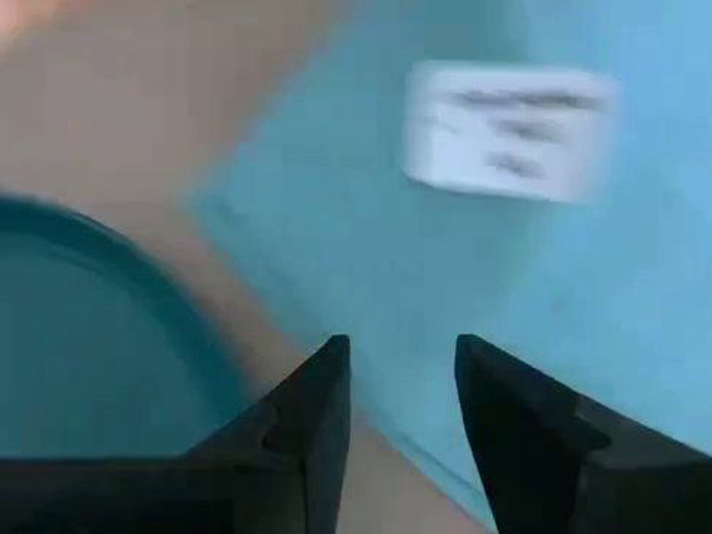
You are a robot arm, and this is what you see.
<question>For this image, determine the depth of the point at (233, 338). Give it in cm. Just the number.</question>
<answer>17.0</answer>
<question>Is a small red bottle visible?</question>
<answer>no</answer>
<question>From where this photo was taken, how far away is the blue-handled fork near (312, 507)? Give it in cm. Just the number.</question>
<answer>no blue-handled fork in view</answer>
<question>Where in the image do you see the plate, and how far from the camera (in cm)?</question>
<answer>(12, 327), 16.2 centimeters</answer>
